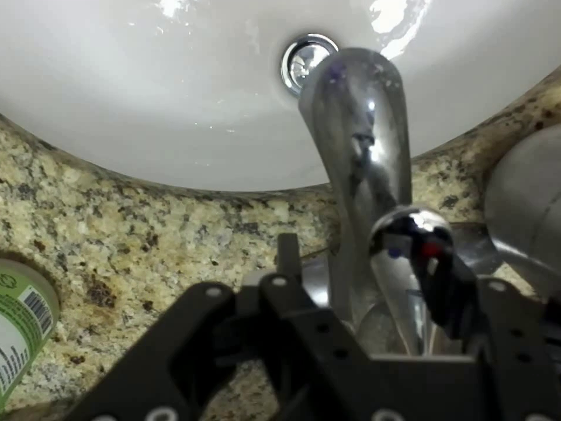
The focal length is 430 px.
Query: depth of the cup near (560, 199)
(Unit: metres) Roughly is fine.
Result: ~0.18 metres.
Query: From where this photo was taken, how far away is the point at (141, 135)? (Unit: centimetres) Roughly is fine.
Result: ~26 centimetres.
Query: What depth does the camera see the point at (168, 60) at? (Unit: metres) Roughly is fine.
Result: ~0.25 metres.
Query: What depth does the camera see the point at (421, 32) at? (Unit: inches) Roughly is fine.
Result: ~10 inches.
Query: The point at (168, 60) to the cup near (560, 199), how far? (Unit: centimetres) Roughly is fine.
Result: ~21 centimetres.
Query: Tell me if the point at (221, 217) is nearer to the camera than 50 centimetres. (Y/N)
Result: Y.
